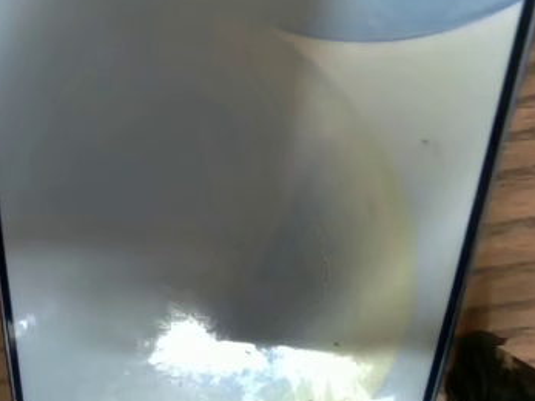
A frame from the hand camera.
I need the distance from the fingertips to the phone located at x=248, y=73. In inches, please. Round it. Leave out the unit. 2
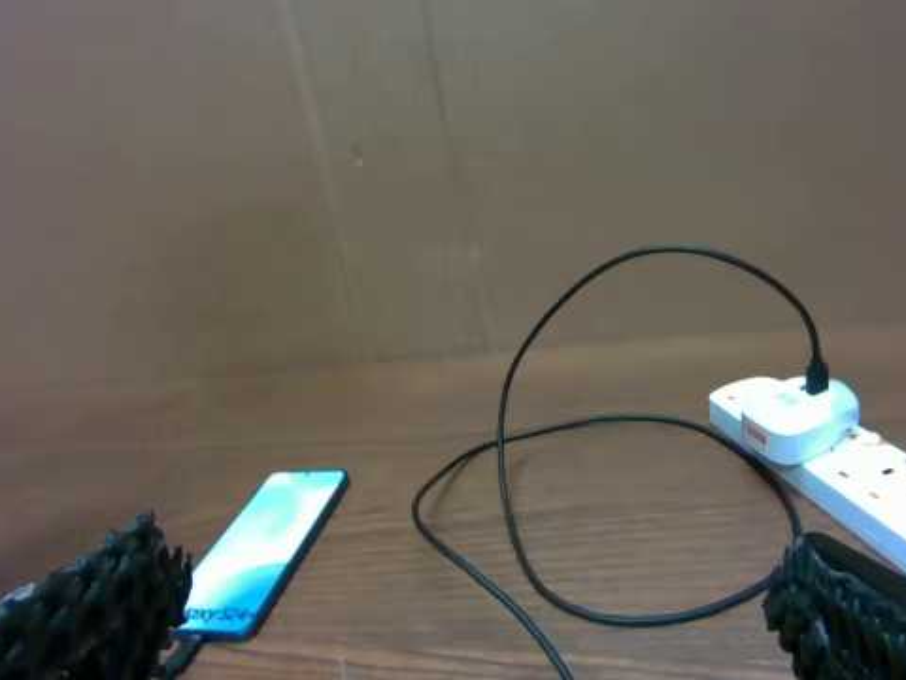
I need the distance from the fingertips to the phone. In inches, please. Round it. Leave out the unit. 15
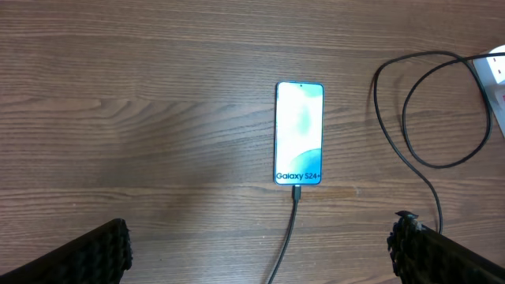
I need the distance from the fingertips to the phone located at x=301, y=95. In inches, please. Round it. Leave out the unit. 13
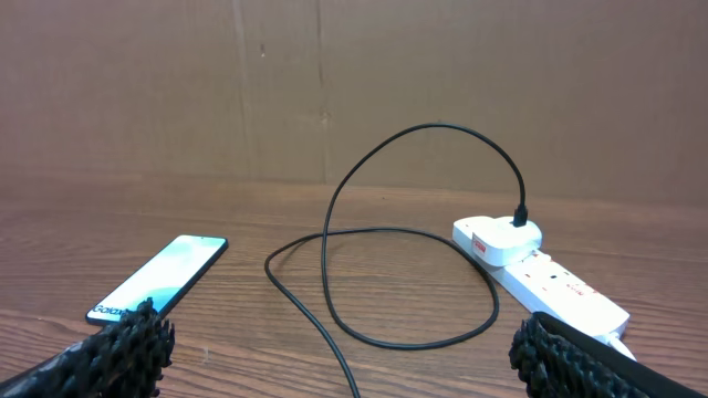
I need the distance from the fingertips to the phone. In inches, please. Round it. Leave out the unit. 15
